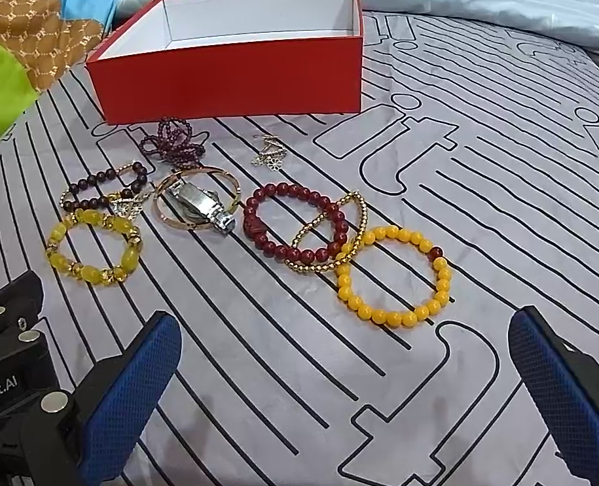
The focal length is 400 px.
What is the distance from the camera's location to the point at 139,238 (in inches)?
9.61

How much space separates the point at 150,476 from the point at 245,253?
13.4cm

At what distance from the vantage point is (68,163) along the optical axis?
29.9 centimetres

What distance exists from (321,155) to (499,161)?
0.129m

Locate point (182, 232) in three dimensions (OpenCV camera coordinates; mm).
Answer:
(-73, -6, 248)

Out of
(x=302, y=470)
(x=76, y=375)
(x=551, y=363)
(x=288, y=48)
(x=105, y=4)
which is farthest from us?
(x=105, y=4)

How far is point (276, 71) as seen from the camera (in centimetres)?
28.1

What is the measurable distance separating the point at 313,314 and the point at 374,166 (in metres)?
0.118

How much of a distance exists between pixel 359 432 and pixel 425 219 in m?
0.133

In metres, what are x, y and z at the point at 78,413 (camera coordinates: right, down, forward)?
(-0.047, 0.036, 0.071)

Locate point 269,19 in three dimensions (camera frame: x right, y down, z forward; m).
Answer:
(-0.040, -0.251, 0.410)

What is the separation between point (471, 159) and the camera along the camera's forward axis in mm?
266

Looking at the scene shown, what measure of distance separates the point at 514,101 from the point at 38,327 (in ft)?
1.331

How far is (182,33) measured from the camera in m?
0.429

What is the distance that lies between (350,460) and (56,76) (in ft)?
1.901

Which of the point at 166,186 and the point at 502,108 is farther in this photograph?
the point at 502,108

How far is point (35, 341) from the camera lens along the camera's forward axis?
0.095 m

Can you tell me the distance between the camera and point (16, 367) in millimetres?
90

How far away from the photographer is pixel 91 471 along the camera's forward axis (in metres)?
0.064

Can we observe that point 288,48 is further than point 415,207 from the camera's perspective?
Yes

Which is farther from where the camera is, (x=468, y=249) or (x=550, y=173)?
(x=550, y=173)

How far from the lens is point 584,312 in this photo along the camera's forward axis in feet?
0.601

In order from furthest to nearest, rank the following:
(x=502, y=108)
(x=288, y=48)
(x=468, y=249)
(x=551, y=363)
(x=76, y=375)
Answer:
(x=502, y=108) → (x=288, y=48) → (x=468, y=249) → (x=76, y=375) → (x=551, y=363)
